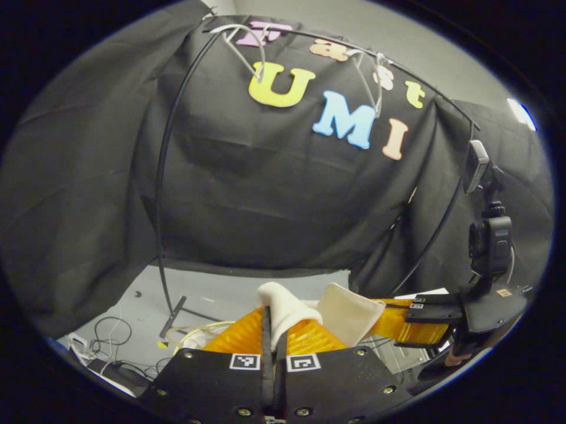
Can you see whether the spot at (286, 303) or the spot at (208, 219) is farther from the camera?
The more distant is the spot at (208, 219).
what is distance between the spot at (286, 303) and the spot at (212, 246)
43.3 in
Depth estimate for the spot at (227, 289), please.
43.9 in, roughly.
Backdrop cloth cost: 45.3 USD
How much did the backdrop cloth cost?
The backdrop cloth cost 45.3 USD.
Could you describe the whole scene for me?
A fisheye view shows a black gripper with orange fingers holding a piece of cream fabric, with a second similar gripper reaching in from the right. Behind them, black cloth is draped around the workspace, with colourful letters and white hangers near the top. Cables and dark equipment can be seen at the lower left.
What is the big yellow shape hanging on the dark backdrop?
It is a yellow cutout of the letter U.
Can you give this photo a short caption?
Robot gripper holding cream fabric before a black backdrop
